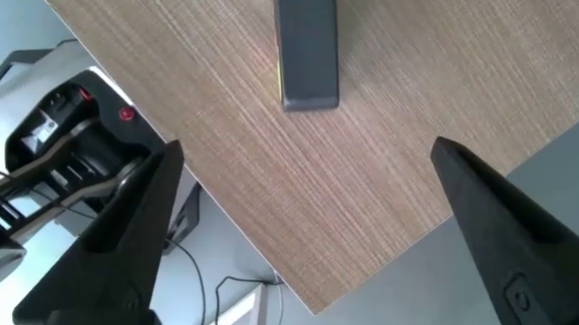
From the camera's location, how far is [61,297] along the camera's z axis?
0.214 ft

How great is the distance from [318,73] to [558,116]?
198 mm

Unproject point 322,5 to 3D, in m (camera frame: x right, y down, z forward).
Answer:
(0.018, -0.087, 0.183)

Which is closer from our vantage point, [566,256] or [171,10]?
[566,256]

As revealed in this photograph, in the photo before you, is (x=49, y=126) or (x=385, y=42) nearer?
(x=385, y=42)

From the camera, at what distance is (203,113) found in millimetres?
249

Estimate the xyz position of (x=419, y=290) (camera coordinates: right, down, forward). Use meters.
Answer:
(0.406, 0.399, 1.026)

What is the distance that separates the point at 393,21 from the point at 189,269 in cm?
96.5

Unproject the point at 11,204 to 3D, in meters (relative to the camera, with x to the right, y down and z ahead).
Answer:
(-0.589, 0.088, 0.674)

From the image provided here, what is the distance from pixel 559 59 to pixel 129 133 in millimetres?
746

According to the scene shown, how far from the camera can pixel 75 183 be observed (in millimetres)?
735

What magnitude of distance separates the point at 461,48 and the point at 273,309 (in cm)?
95.0

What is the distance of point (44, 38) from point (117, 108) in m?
0.48

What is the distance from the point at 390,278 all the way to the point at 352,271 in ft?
2.75

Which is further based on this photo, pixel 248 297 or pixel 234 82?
pixel 248 297

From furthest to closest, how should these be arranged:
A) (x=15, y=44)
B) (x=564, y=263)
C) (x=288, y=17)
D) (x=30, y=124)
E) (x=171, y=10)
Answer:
(x=15, y=44)
(x=30, y=124)
(x=171, y=10)
(x=288, y=17)
(x=564, y=263)

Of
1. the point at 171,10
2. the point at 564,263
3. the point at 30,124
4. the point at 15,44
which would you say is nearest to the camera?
the point at 564,263

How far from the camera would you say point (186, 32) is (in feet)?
0.79

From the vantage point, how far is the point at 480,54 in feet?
0.81

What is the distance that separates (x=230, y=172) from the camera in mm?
255

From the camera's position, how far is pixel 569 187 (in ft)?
3.16

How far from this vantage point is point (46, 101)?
738 millimetres

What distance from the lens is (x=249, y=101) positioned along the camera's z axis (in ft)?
0.81
